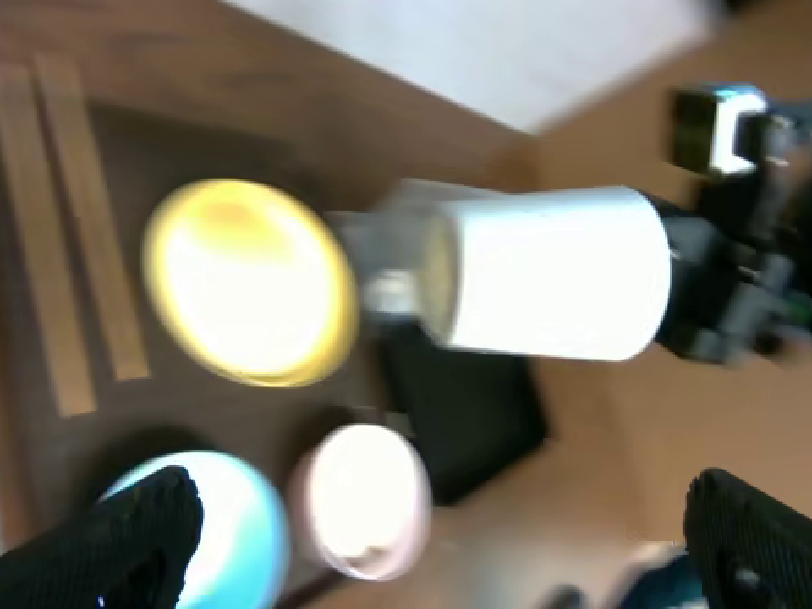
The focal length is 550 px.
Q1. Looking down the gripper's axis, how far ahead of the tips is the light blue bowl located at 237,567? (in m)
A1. 0.189 m.

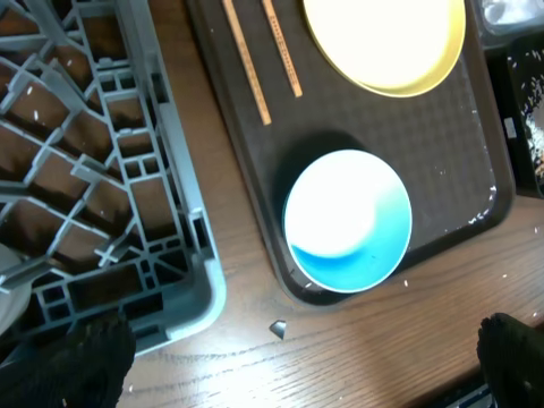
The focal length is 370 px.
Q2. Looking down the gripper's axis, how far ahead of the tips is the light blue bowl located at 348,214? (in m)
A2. 0.246 m.

